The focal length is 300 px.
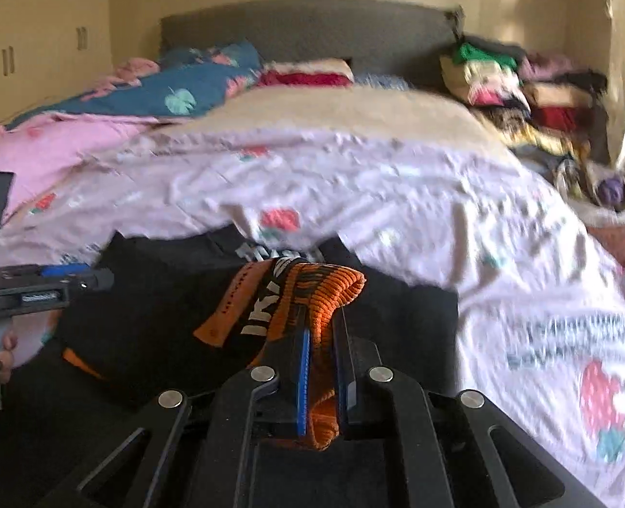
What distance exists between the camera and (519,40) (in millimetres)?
1361

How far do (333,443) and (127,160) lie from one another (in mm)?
666

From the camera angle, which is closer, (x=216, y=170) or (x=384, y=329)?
(x=384, y=329)

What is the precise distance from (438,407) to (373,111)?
107.0 cm

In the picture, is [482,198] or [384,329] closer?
[384,329]

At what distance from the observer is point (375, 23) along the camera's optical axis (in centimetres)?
142.4

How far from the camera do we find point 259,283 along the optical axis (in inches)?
7.20

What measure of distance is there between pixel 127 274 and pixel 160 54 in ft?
7.42

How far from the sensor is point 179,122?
88.6 centimetres

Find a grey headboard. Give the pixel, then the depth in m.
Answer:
(303, 26), 1.500 m

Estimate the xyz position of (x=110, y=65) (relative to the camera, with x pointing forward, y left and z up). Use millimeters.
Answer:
(1853, 1902, 1712)

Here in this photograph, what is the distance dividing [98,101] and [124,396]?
946mm

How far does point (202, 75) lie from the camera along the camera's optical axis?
0.94 m

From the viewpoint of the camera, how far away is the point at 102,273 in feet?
0.72

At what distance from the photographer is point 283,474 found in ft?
0.51

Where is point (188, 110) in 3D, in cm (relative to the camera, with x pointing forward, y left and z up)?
(89.3, 44.3, 50.1)

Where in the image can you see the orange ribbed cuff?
[323, 297]

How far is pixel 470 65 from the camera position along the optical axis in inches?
44.26

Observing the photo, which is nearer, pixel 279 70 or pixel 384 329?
pixel 384 329
